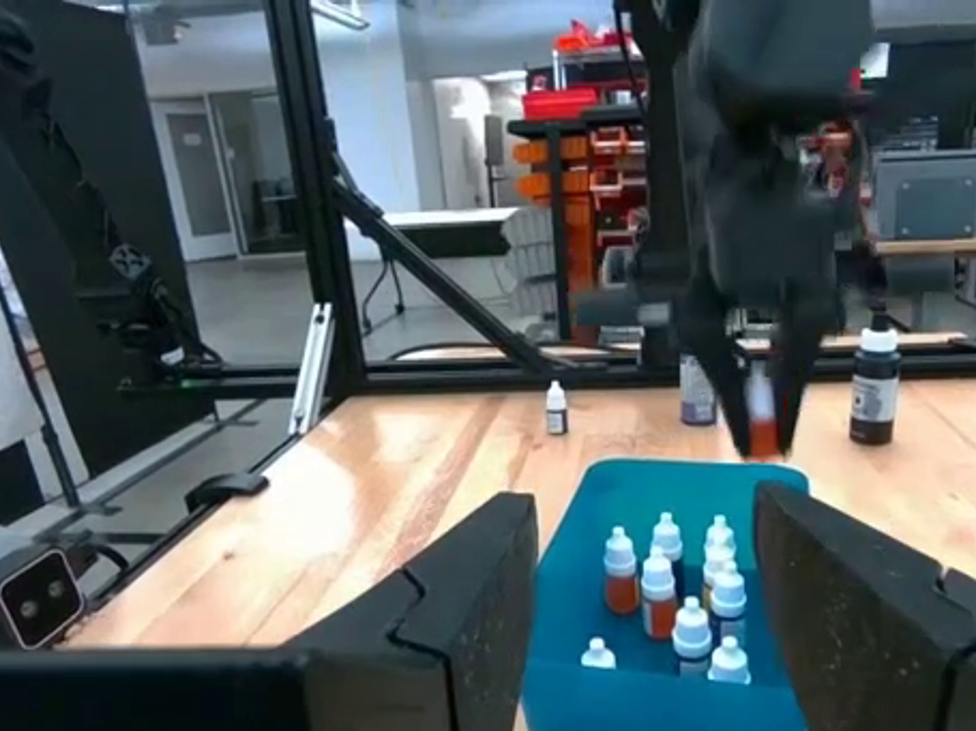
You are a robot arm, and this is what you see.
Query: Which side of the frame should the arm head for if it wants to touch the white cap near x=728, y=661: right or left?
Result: right
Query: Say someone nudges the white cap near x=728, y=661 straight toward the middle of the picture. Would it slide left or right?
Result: left
